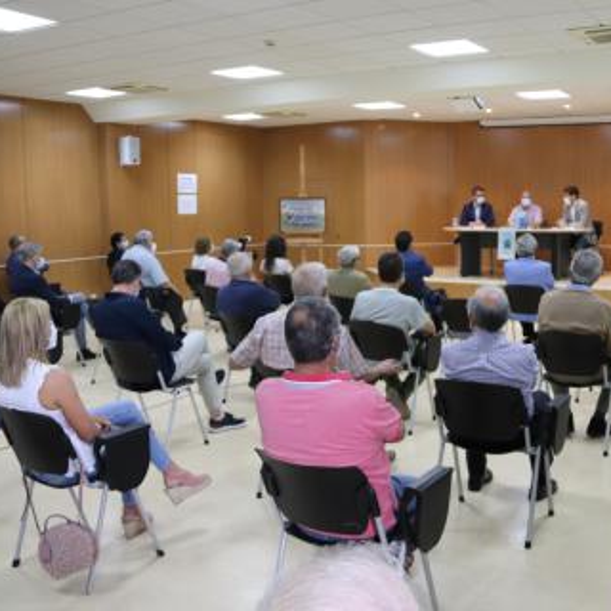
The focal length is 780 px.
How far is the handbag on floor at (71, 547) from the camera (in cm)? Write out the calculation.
Edges: (59, 514), (59, 579)
Actual size ≈ 28.2 cm
Size in pixels = 579 − 514 = 65 px
Depth = focal length × actual size / size in pixels = 780 × 28.2 / 65 = 338.4 cm
